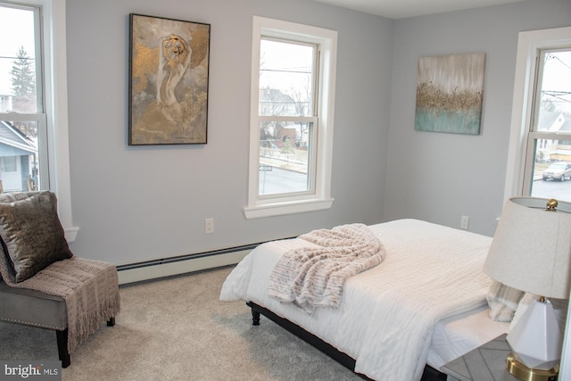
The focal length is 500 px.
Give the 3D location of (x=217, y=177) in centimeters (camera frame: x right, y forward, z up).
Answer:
(-56, 405, 11)

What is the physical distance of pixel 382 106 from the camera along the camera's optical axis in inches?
202

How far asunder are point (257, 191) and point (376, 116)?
1.58 meters

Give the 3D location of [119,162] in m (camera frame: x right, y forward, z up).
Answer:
(-1.20, 3.56, 0.20)

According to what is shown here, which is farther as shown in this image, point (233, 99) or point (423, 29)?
point (423, 29)

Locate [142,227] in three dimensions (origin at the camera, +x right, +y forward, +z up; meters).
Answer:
(-1.08, 3.73, -0.28)

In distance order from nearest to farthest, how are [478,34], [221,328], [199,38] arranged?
[221,328] < [199,38] < [478,34]

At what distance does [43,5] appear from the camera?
3.21 meters

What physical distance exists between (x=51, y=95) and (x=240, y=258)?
1.94 metres

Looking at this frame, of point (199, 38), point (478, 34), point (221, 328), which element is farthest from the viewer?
point (478, 34)

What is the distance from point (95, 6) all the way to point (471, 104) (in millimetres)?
3212

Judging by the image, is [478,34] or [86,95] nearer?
[86,95]

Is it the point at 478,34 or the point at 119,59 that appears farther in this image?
the point at 478,34

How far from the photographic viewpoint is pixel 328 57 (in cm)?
458

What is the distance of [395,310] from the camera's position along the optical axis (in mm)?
2219

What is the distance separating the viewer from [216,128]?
3.99 m

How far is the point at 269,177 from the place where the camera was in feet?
14.7

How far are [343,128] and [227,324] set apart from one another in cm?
243

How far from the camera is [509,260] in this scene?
1493 mm

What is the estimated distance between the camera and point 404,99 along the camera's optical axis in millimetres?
5078

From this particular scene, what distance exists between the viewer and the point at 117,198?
3.58m

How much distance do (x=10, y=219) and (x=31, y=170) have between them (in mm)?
827

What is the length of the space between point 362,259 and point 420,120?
2.59 m
